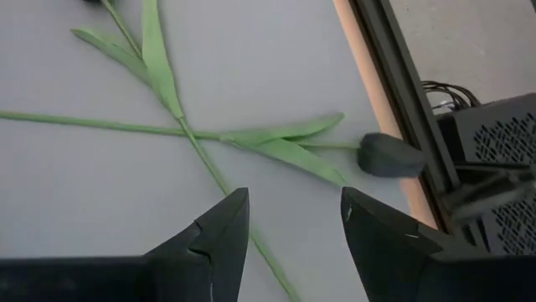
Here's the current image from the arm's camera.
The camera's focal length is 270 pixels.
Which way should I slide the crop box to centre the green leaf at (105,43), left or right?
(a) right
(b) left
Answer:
b
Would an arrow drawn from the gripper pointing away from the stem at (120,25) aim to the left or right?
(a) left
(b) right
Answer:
b
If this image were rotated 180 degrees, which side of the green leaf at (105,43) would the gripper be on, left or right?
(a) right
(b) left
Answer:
b
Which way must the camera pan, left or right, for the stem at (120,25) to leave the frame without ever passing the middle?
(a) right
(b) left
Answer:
a
